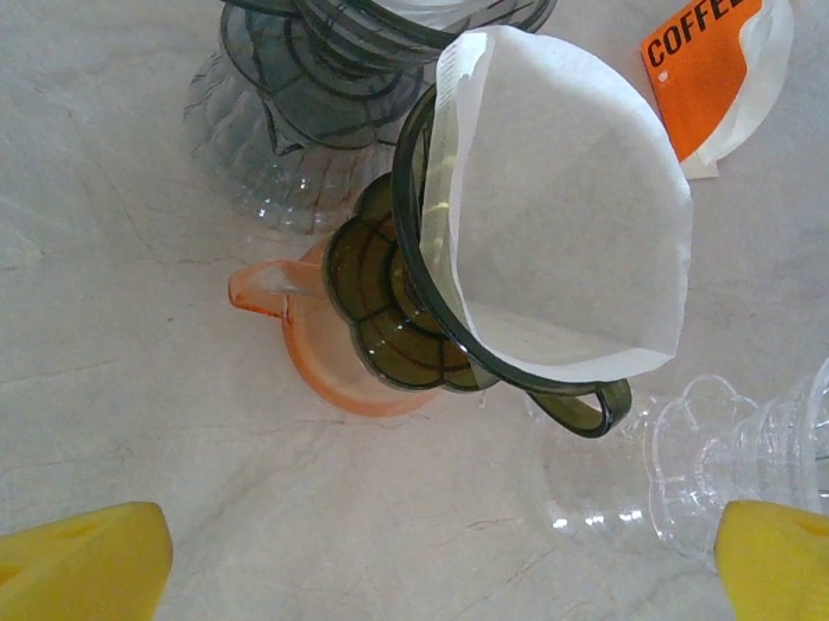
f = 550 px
### Which of the seated filter at (571, 213) or the orange cup at (314, 357) leaves more empty space between itself and the bottom of the image?
A. the seated filter B. the orange cup
A.

### If the gripper swept sideways toward the orange cup at (314, 357), which of its sides, right or left, would the gripper reach first, as seen from the camera?
A. left B. right
B.

### To wedge a folded napkin into the gap between the seated filter at (571, 213) and the dark dripper at (383, 287), which side of the dark dripper at (383, 287) should it go against, from the camera's view: left or right?
A. left B. right
B.

### With only rightward moves allowed in the camera's view, which of the seated filter at (571, 213) or the orange cup at (314, 357) should be moved to close the gap between them?
A. the orange cup B. the seated filter
A.

